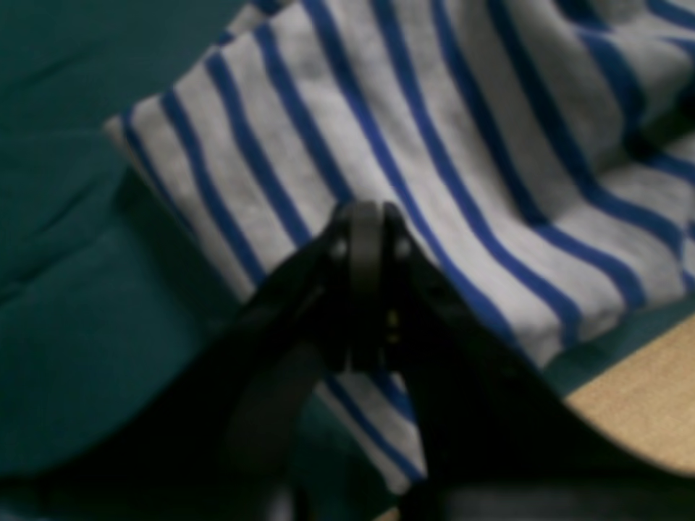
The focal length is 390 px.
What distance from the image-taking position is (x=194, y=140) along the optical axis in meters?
0.142

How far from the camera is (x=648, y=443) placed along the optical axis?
3.000 ft

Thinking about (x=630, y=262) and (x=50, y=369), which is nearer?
(x=630, y=262)

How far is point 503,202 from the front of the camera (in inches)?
5.71

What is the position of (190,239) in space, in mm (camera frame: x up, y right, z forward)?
(8, -62, 158)

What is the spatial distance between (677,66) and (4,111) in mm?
247

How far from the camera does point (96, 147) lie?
15.8cm

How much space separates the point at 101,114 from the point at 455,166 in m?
0.138

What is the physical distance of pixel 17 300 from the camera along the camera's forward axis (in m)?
0.168

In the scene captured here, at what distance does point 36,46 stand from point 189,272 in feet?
0.345

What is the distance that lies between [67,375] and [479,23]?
0.212m

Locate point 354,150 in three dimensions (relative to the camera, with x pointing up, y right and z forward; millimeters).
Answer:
(40, 3, 143)

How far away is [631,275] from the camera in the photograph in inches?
5.28

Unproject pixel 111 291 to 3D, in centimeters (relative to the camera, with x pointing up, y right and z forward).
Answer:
(-1.2, -9.5, 16.3)

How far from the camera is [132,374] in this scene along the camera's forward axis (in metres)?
0.166

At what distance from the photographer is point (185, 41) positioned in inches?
5.94

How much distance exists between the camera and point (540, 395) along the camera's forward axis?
0.059m

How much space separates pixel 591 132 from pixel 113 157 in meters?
0.179

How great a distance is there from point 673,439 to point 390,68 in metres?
1.206

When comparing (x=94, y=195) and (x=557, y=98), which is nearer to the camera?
(x=557, y=98)
